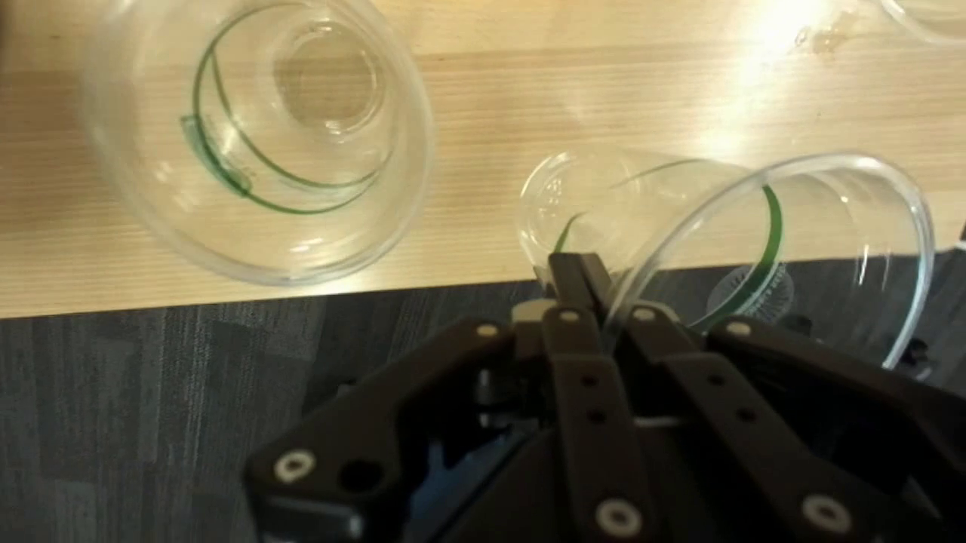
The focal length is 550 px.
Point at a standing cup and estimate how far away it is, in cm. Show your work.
Location: (257, 144)
Edge pixels: (93, 143), (430, 143)
Size in pixels = 430 − 93 = 337 px
True size ≈ 16.9 cm
Distance = focal length × true size ÷ size in pixels = 550 × 16.9 ÷ 337 = 27.6 cm
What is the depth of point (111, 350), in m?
1.22
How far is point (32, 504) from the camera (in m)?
1.44
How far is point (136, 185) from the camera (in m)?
0.29
